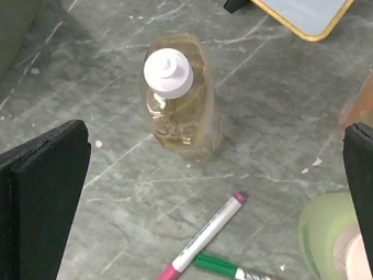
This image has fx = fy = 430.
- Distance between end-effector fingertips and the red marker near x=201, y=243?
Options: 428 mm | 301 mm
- 301 mm
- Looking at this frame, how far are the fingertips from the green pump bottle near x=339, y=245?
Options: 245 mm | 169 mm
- 169 mm
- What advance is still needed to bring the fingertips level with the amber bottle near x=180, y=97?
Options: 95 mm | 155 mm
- 95 mm
